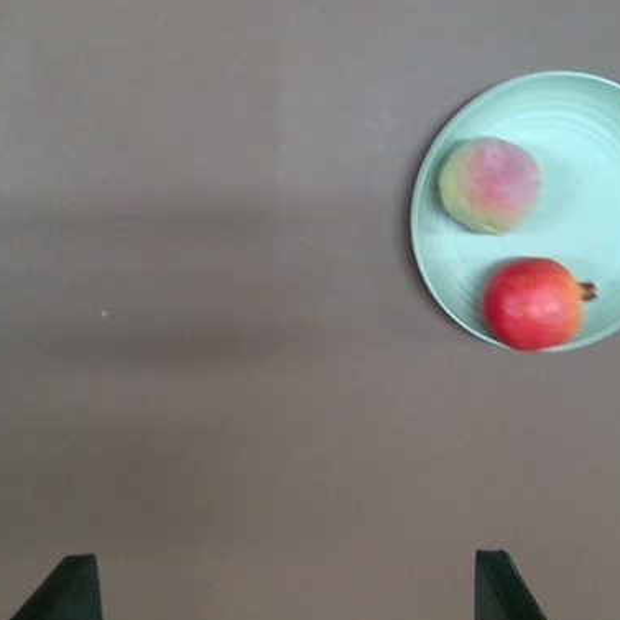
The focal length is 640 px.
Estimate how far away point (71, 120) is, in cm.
52.3
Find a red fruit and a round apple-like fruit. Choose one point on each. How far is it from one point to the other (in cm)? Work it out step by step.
Red fruit: pixel (532, 296), depth ≈ 48.8 cm
Round apple-like fruit: pixel (487, 176), depth ≈ 46.5 cm
Gap in the image plane ≈ 9.5 cm
Depth gap = 48.8 - 46.5 = 2.3 cm
Straight-line distance = √(gap in the image plane² + depth gap²) = √(9.5² + 2.3²) = 9.8 cm
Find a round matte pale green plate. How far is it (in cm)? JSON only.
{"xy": [612, 212], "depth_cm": 52.8}
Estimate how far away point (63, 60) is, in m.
0.512
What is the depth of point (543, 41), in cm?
50.1
